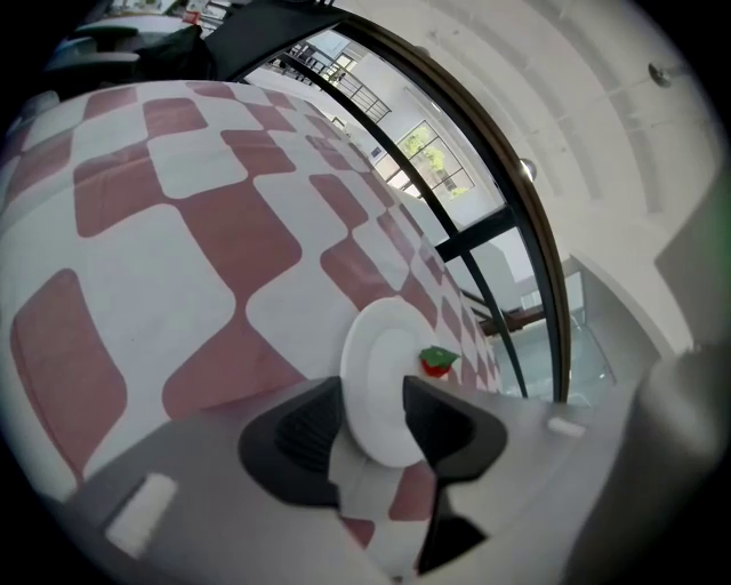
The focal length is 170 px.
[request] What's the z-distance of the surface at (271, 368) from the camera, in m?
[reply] 0.09 metres.
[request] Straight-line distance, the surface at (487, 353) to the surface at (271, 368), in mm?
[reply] 534 millimetres.
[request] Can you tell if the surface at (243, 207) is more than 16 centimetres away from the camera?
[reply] No.
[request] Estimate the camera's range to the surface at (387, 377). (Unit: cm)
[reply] 14 centimetres.
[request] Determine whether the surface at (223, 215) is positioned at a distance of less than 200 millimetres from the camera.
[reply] Yes.
